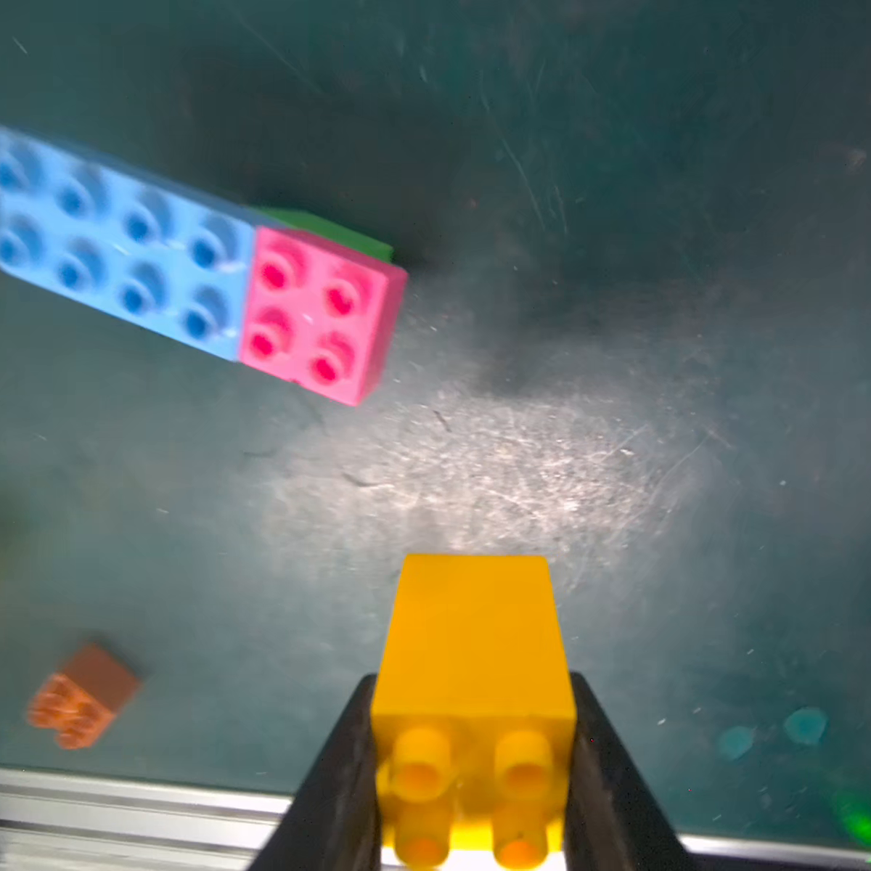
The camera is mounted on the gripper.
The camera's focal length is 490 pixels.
Q: Is the long blue brick near (112, 242) on the right-hand or left-hand side of the pink cube near (321, 316) in this picture? Answer in JSON.
A: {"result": "left"}
Q: For moving the orange cube near (83, 694) to the long blue brick near (112, 242), state the direction in the image: up or down. Answer in JSON.
A: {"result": "up"}
Q: Is the pink cube near (321, 316) on the right-hand or left-hand side of the yellow cube near (474, 641) in this picture? Answer in JSON.
A: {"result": "left"}
